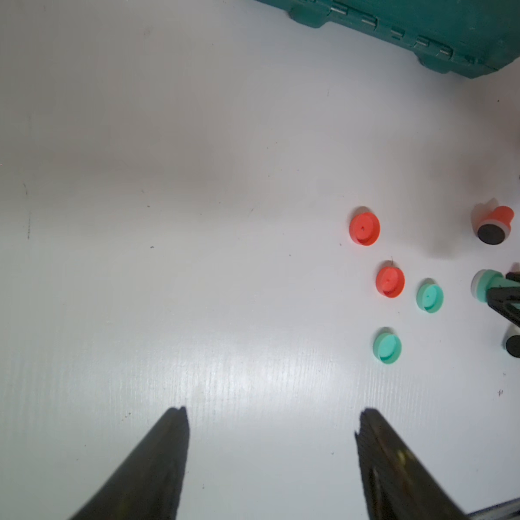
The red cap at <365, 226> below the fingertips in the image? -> No.
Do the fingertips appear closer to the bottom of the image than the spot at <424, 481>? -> No.
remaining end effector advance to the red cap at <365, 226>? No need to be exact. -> I'd say 174 mm.
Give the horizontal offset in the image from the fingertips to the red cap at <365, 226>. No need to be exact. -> I'd say 80 mm to the right.
